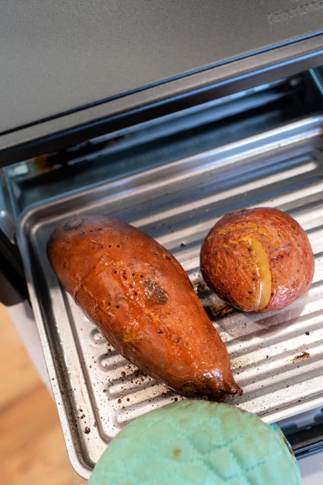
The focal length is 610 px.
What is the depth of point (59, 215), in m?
0.479
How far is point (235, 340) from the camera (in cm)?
42.7
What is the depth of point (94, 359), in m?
0.428
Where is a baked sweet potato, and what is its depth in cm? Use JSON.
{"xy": [142, 303], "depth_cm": 37.8}
